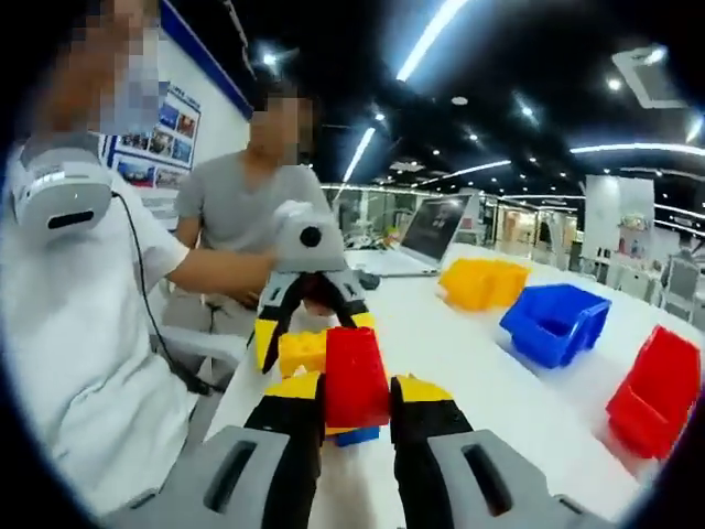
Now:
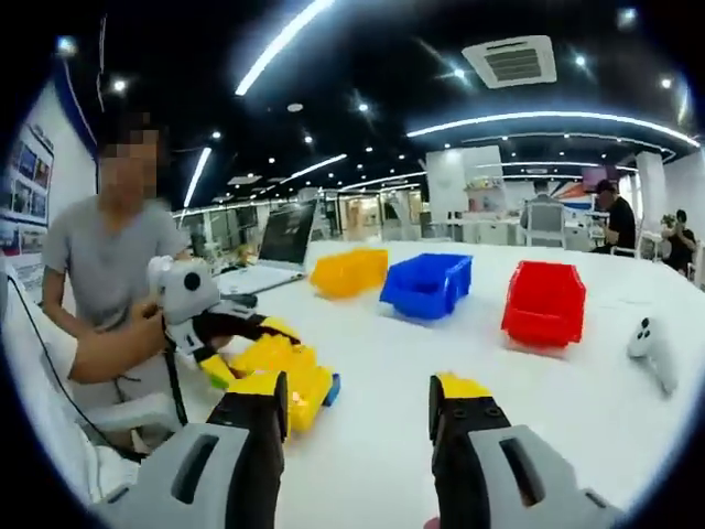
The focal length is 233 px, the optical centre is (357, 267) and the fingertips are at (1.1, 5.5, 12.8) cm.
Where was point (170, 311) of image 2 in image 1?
[280, 258]
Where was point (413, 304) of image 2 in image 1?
[532, 341]
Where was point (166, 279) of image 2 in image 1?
[285, 225]
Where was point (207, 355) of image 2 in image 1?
[269, 317]
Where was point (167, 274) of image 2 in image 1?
[288, 221]
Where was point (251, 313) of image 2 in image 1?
[358, 296]
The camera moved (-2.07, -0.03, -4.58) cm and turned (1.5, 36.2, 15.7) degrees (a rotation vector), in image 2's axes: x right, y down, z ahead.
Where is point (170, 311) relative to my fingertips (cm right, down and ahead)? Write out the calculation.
In image 1: (280, 258)
Lens distortion: too large to triangulate
Depth ≈ 19.3 cm
Right of the camera ≈ -20.8 cm
Down from the camera ≈ 4.9 cm
Offset = (right, down, depth) - fingertips = (-20.8, 4.9, 19.3) - (1.1, 5.5, 12.8) = (-21.9, -0.6, 6.5) cm
Between the fingers? no
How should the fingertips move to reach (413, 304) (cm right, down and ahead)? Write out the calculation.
In image 1: (532, 341)
Lens distortion: too large to triangulate
Depth ≈ 35.6 cm
Right of the camera ≈ 8.9 cm
Down from the camera ≈ 5.9 cm
Offset = (right, down, depth) - fingertips = (8.9, 5.9, 35.6) - (1.1, 5.5, 12.8) = (7.8, 0.4, 22.8) cm
Between the fingers? no
